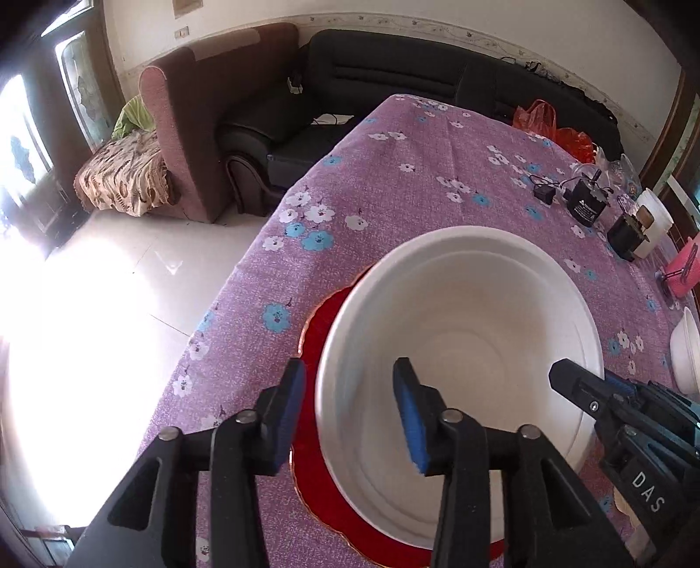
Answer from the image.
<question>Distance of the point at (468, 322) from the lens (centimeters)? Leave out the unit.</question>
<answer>14.9</answer>
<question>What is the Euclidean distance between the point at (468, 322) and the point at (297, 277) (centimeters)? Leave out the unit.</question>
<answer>13.0</answer>
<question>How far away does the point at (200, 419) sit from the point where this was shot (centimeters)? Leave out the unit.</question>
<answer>15.0</answer>
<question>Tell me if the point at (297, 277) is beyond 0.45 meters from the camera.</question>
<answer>no</answer>
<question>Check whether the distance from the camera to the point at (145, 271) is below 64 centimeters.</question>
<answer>no</answer>
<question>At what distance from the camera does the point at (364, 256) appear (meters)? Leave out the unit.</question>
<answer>0.225</answer>
